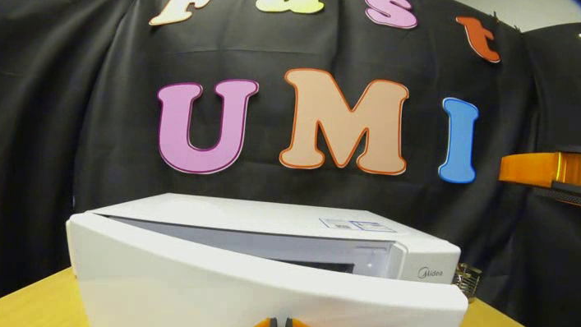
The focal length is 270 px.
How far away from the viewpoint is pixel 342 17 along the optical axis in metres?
0.716

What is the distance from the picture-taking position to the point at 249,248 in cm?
21.2

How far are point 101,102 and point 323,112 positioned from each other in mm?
724

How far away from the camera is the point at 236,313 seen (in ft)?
0.443

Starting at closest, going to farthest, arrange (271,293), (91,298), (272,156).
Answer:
(271,293), (91,298), (272,156)

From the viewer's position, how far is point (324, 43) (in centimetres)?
70.5

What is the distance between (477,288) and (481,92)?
0.706 meters

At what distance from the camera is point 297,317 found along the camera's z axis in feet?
0.417

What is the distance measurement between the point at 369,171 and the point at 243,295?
58.9cm

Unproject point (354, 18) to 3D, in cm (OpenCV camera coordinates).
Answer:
(20.9, -54.6, 71.8)

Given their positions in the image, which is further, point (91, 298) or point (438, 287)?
point (91, 298)

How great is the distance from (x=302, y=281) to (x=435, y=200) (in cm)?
69.0

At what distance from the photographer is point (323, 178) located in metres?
0.667

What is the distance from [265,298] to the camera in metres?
0.132

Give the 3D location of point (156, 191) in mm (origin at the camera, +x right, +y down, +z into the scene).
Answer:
(-398, 81, 707)

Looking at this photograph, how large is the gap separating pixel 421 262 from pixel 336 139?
1.611 feet

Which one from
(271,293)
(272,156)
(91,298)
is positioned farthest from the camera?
(272,156)

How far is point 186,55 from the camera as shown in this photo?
71.3 centimetres

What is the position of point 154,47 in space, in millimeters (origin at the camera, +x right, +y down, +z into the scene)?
(-436, -470, 724)

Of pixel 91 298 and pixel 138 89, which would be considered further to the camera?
pixel 138 89

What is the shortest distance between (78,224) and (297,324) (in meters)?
0.210

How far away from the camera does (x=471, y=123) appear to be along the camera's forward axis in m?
0.688
